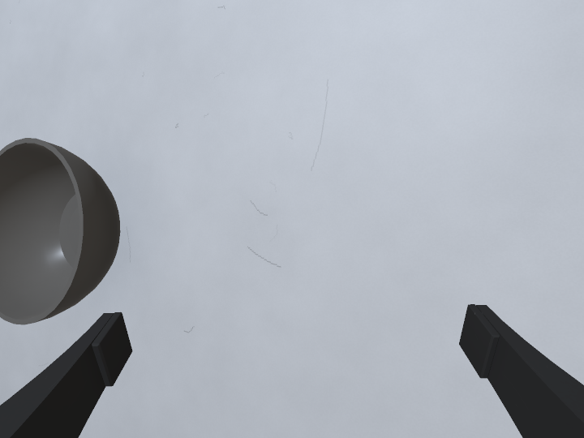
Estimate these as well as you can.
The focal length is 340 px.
### I want the one farther from the camera, the bowl at column 51, row 230 or the point at column 414, row 208.
the bowl at column 51, row 230

### So how far away from us is the point at column 16, row 39 in this picture?
around 29.1 centimetres

### The point at column 553, row 49 and the point at column 119, row 92: which is further from the camera?
the point at column 119, row 92

### Which is closer: the point at column 384, row 414, the point at column 263, row 276?
the point at column 384, row 414

### Give the depth of the point at column 98, row 195 relative to the camera.
around 19.4 centimetres

